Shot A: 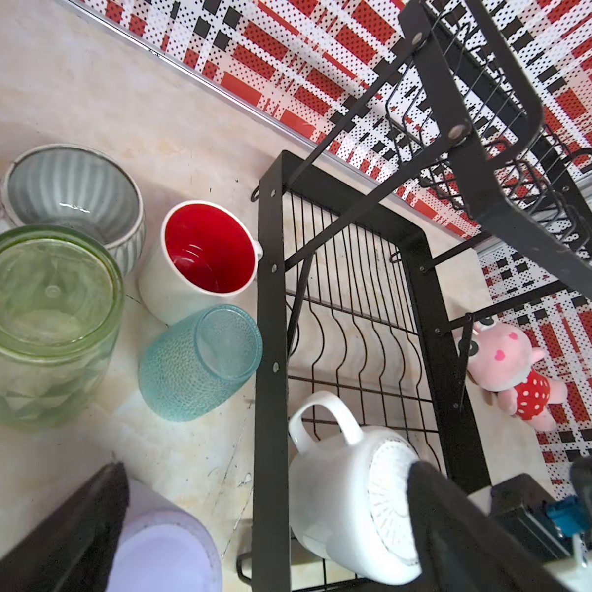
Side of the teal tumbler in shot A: left.
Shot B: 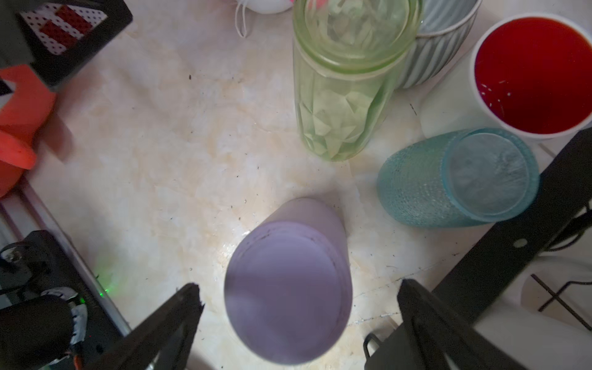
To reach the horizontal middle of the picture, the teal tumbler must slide left.
